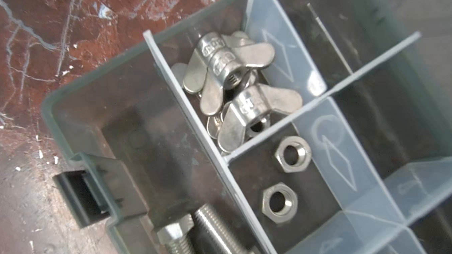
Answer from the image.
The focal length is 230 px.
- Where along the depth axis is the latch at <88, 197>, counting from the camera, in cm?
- Maybe 11.3 cm.
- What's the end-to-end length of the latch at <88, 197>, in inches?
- Maybe 1.1 in.
